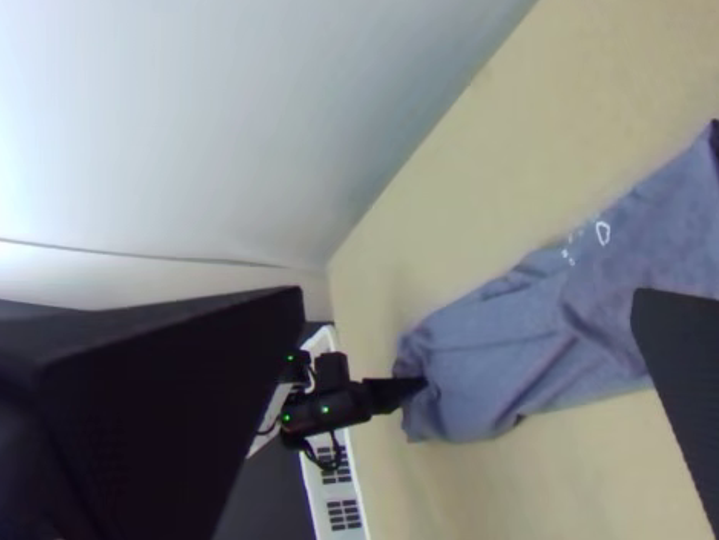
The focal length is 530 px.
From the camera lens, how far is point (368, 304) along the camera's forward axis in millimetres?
896

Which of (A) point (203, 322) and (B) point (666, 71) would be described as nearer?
(A) point (203, 322)

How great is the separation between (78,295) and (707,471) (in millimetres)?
1821

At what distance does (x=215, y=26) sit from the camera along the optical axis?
0.640 metres

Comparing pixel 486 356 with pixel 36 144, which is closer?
pixel 486 356

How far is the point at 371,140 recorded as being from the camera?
92.4cm

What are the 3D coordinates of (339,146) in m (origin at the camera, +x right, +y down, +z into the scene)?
(-0.039, -0.220, 0.936)

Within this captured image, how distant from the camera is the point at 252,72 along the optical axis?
73.4cm

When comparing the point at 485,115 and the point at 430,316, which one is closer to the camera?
the point at 485,115

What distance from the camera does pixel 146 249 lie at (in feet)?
4.233

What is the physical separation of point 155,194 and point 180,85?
35.3 centimetres

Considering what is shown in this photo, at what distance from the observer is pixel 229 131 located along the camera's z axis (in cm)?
86.5

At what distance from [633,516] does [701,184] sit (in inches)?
11.24

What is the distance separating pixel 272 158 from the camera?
95.3 cm

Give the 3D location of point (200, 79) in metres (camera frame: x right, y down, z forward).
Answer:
(-0.251, -0.273, 0.737)

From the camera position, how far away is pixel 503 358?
1.748ft

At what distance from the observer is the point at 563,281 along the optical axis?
0.438m

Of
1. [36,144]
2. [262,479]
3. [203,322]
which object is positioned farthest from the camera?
[262,479]

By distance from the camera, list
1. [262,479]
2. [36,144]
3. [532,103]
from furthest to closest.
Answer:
[262,479] → [36,144] → [532,103]

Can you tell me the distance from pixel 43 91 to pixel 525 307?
30.56 inches

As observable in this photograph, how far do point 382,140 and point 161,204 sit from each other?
0.512 metres

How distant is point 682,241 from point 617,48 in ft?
0.615

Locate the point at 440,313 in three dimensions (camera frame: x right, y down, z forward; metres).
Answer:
(0.098, 0.054, 0.644)
